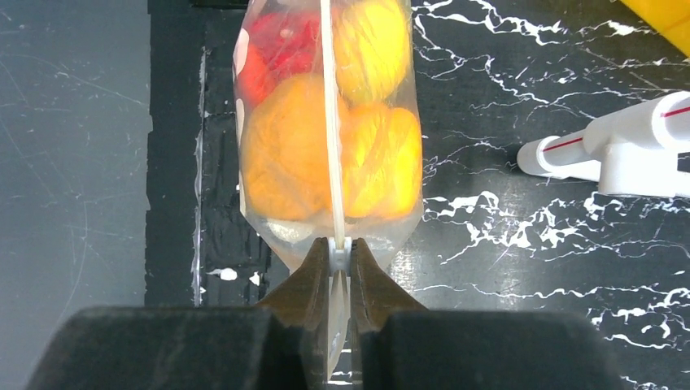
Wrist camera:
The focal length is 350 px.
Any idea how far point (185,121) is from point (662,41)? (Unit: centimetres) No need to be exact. 51 centimetres.
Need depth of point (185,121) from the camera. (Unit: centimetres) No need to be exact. 36 centimetres.
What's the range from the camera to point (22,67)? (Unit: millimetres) 363 millimetres.
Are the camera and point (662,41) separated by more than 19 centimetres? Yes.
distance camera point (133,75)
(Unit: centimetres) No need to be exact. 36 centimetres.
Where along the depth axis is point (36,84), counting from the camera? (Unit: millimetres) 363 millimetres.
